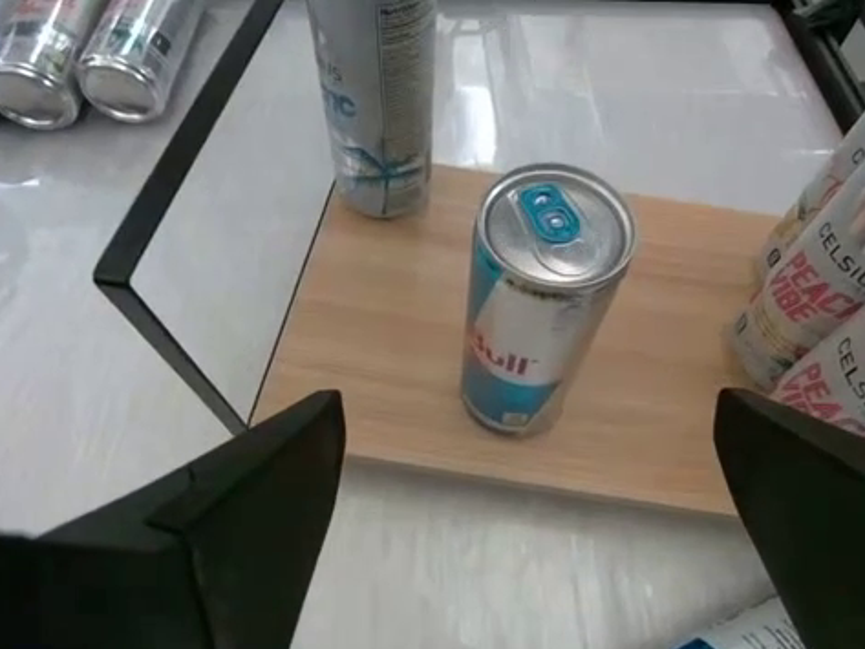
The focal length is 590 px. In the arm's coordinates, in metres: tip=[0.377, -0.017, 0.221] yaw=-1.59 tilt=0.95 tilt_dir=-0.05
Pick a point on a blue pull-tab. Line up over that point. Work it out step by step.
Blue pull-tab: at (544, 207)
Where the gripper would land: (474, 613)
Error right in the picture ≈ 0.014 m
Error up in the picture ≈ 0.098 m
Picture right, in the arm's axes = (cos(yaw), sin(yaw)) = (cos(-1.59), sin(-1.59)) = (-0.019, -1.000)
Picture up, in the arm's axes = (-sin(yaw), cos(yaw)) = (1.000, -0.019)
Move = error right × picture right + error up × picture up = 0.014 × (-0.019, -1.000) + 0.098 × (1.000, -0.019) = (0.098, -0.016) m
Target = tip + move = (0.377, -0.017) + (0.098, -0.016) = (0.475, -0.033) m
Distance to move = √(0.098² + (-0.016)²) = 0.099 m
Already lined up (within 0.02 m)? 0.099 ≥ 0.02, so no
